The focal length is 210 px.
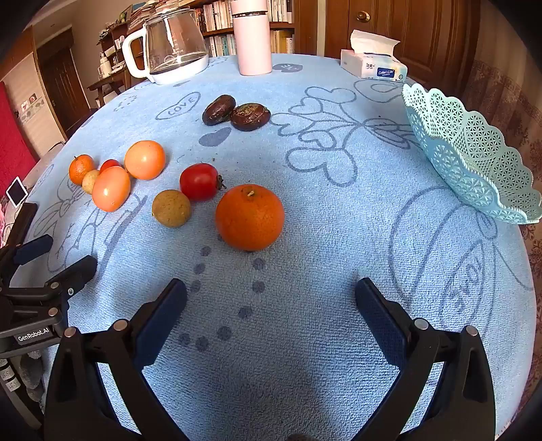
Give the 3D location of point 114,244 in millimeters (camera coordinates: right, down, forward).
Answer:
(-118, 17, 127)

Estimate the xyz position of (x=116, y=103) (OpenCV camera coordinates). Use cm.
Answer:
(-33.9, -26.2, 31.2)

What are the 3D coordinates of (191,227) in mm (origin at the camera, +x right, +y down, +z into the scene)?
(-52, 3, 135)

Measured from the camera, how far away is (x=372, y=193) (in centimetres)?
14.4

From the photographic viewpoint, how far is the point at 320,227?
0.130 metres

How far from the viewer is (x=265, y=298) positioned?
105 mm

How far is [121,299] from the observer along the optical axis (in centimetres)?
10.2

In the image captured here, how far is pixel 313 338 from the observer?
0.090 m

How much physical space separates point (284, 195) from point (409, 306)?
0.365 ft

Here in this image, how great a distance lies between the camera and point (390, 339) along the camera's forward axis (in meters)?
0.064

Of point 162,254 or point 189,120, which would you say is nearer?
point 162,254

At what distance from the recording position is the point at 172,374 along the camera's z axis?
7.8 centimetres

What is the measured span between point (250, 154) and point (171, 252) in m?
0.107

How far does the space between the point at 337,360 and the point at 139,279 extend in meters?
0.125

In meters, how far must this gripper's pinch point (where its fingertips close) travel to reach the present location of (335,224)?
0.055

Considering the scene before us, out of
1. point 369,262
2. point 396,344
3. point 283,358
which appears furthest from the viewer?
point 369,262

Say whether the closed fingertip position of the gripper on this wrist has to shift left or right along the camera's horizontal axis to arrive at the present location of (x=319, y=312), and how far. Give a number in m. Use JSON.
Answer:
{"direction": "right", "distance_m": 0.025}

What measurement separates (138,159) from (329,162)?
16.4cm

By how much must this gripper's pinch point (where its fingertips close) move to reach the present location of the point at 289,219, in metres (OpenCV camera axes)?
(0.012, -0.038, 0.006)

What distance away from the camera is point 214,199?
0.486ft

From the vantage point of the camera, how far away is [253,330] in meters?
0.094

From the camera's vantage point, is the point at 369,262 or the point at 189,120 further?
the point at 189,120

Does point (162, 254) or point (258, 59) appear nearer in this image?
point (162, 254)

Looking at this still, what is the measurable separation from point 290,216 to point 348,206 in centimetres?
4.2

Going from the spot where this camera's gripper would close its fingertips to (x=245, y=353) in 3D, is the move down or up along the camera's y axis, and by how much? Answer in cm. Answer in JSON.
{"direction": "down", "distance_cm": 2.8}

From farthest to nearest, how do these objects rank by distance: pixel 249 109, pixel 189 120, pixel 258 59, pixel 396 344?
pixel 258 59 > pixel 189 120 > pixel 249 109 > pixel 396 344

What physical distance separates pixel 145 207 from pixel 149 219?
1.6 cm
